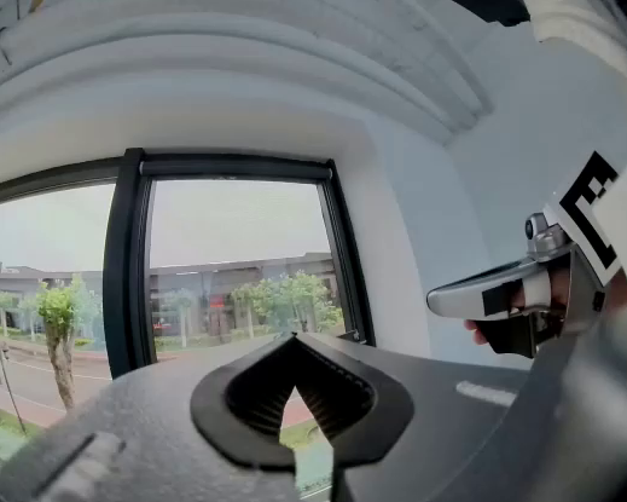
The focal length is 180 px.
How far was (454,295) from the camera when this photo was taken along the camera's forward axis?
134 mm

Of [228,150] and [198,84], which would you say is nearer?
[198,84]

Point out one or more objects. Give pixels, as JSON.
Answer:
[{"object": "window", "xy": [228, 266]}]

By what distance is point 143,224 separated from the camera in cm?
45.4

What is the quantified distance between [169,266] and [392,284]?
2.571ft

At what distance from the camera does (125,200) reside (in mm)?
403

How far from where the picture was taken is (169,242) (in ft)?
1.731

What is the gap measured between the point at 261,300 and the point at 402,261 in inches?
20.08

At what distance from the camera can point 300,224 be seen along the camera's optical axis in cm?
77.3

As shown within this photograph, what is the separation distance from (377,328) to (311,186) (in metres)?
0.682

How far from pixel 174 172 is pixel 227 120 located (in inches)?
10.94

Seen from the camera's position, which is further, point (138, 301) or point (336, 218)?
point (336, 218)

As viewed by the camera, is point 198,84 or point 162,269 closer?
point 198,84

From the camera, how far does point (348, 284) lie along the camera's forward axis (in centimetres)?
74.4

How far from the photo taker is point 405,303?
0.587 m

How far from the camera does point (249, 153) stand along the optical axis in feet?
2.217

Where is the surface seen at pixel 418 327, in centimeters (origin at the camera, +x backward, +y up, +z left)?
(-54.1, -24.4, -34.2)

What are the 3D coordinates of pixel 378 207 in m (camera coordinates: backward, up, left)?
(-0.660, 0.159, -0.244)
